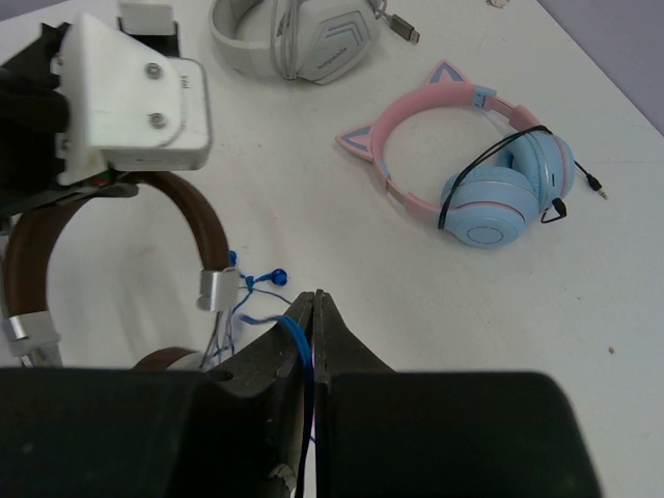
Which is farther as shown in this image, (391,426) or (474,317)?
(474,317)

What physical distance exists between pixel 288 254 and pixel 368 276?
8.6 centimetres

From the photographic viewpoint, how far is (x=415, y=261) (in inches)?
16.62

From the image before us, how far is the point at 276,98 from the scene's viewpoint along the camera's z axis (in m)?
0.496

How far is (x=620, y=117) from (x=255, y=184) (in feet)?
1.453

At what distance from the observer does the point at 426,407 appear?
0.104 feet

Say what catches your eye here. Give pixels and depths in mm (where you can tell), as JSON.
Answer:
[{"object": "thin blue cable", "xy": [299, 338]}, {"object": "headphones", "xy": [212, 249], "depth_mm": 257}]

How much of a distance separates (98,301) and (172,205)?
0.407 ft

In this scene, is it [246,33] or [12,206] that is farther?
[246,33]

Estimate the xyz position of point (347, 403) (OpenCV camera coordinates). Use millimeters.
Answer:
(1, 12, 32)

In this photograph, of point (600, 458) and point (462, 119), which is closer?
point (600, 458)

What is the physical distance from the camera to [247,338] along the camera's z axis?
0.394 meters

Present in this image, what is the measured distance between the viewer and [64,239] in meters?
0.432

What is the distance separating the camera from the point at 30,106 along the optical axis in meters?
0.172

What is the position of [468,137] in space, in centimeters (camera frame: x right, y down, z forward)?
(15.9, -13.8, 47.4)

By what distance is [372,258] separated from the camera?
42.3cm

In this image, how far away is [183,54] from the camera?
52.2 centimetres

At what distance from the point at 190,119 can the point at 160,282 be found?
293 millimetres
